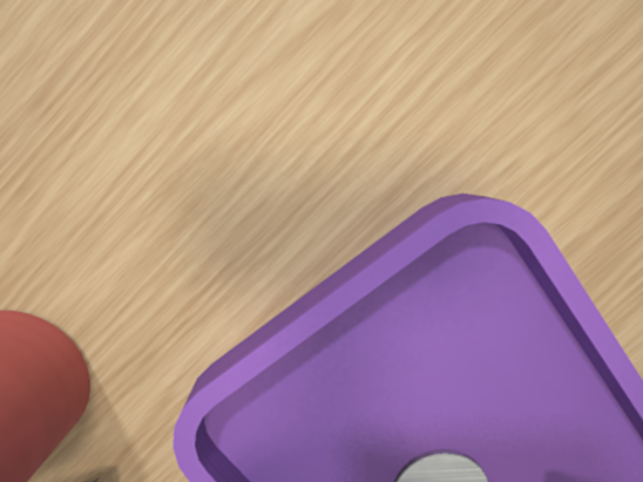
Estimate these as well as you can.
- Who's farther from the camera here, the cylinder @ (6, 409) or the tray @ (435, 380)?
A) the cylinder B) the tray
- B
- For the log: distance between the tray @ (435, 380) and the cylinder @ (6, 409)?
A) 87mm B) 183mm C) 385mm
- A
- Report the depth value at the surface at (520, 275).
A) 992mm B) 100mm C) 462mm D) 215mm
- B
